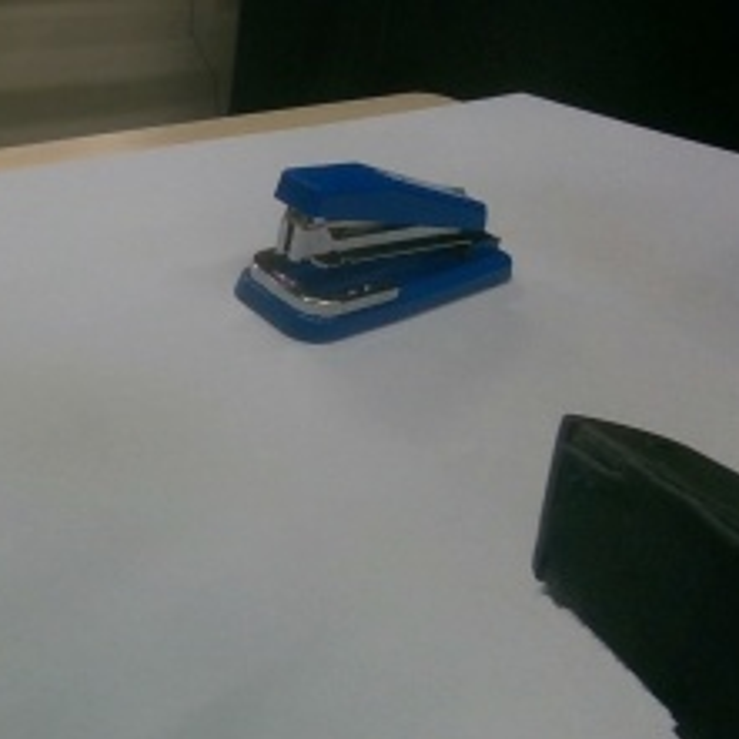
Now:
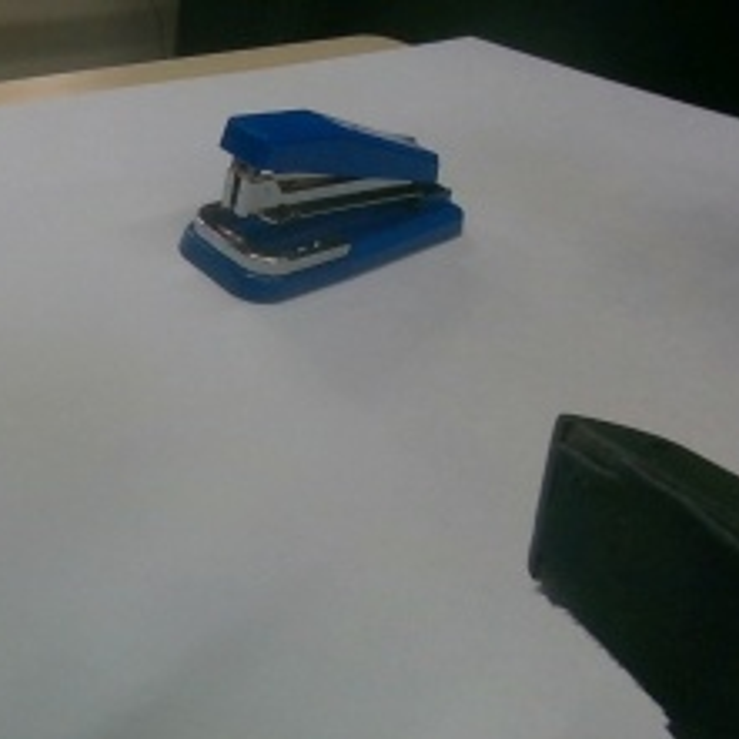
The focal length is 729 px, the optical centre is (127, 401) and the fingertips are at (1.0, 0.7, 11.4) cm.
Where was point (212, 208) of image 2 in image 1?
[266, 255]
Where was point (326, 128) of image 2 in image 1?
[377, 180]
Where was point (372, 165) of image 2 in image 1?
[422, 214]
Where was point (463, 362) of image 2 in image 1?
[510, 401]
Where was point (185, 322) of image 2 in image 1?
[239, 360]
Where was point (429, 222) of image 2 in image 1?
[478, 268]
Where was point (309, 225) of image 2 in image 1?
[360, 270]
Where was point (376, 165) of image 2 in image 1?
[425, 214]
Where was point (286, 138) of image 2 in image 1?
[338, 188]
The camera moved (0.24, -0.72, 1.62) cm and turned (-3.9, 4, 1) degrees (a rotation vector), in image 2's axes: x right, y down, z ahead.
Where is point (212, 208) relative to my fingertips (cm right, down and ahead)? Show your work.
Same point in image 1: (266, 255)
Lens distortion: small
With the camera's turn undone = (266, 255) rotated by (3.9, -4, -1) degrees = (213, 202)
Parallax in y = 202 − 208 = -6 px, too small to triangulate
Depth ≈ 30.2 cm
Right of the camera = (x − centre x) × depth / focal length = (212 − 127) × 30.2 / 729 = 3.5 cm
Down from the camera = (y − centre y) × depth / focal length = (208 − 401) × 30.2 / 729 = -8.0 cm
Offset = (right, down, depth) − fingertips = (3.5, -8.0, 30.2) − (1.0, 0.7, 11.4) = (2.5, -8.7, 18.8) cm
Is that point where the fingertips would close? no
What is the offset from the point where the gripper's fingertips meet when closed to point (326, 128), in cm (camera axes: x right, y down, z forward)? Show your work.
Same point in image 1: (377, 180)
Lens distortion: small
With the camera's turn undone = (377, 180) rotated by (3.9, -4, -1) degrees = (322, 126)
Parallax in x = 322 − 326 = -4 px, too small to triangulate
Depth ≈ 27.6 cm
Right of the camera = (x − centre x) × depth / focal length = (326 − 127) × 27.6 / 729 = 7.5 cm
Down from the camera = (y − centre y) × depth / focal length = (128 − 401) × 27.6 / 729 = -10.3 cm
Offset = (right, down, depth) − fingertips = (7.5, -10.3, 27.6) − (1.0, 0.7, 11.4) = (6.5, -11.0, 16.2) cm
Is that point where the fingertips would close? no
